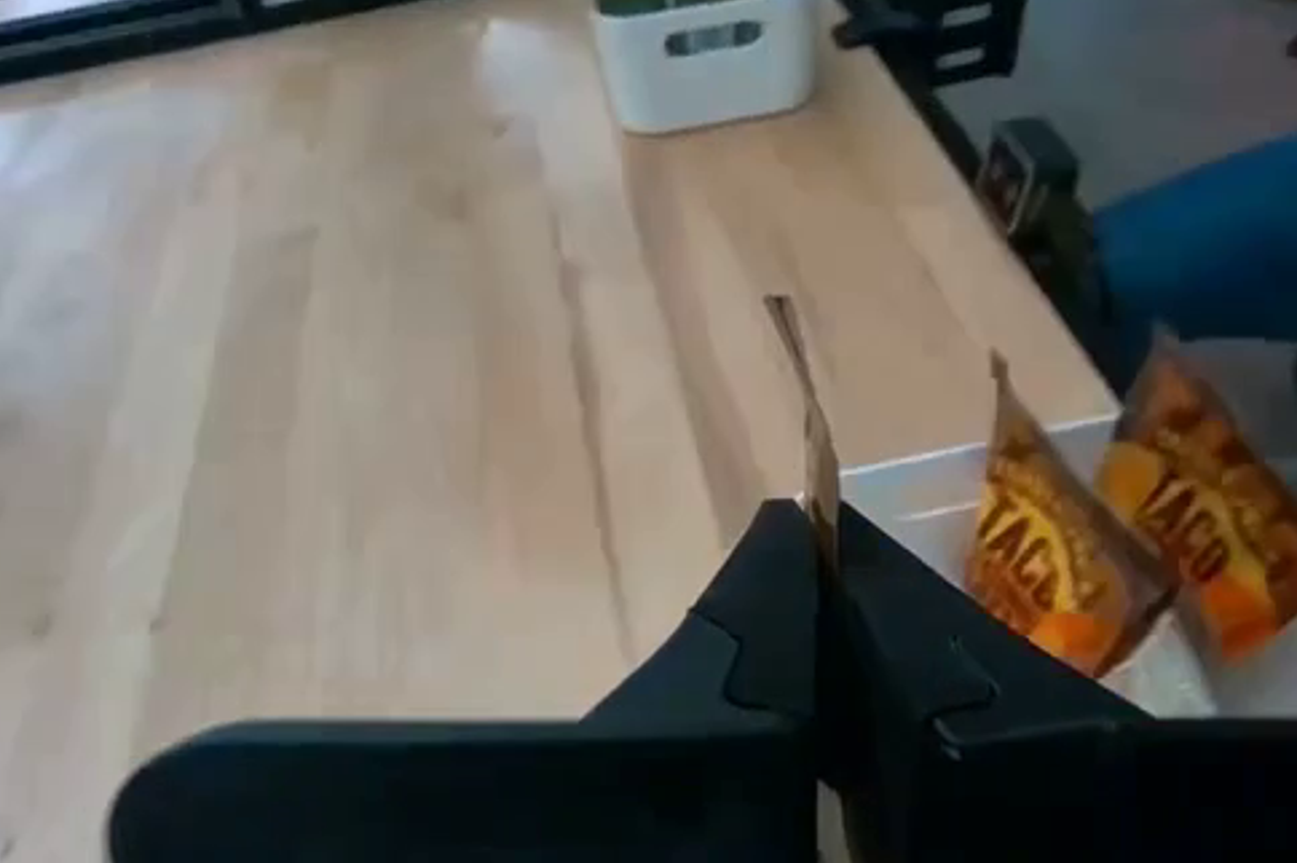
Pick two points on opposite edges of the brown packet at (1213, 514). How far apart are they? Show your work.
Real size ≈ 7.2 cm
Opposite edges: (1127, 408), (1294, 614)
Size in pixels = √((1294 − 1127)² + (614 − 408)²) = 265 px
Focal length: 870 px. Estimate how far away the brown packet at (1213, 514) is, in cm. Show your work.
Depth = focal length × real size ÷ size in pixels = 870 × 7.2 ÷ 265 = 23.6 cm
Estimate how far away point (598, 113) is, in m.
0.579
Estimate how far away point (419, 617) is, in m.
0.345
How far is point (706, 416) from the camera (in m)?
0.399
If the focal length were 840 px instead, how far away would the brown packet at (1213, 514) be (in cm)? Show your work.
Depth = focal length × real size ÷ size in pixels = 840 × 7.2 ÷ 265 = 22.8 cm
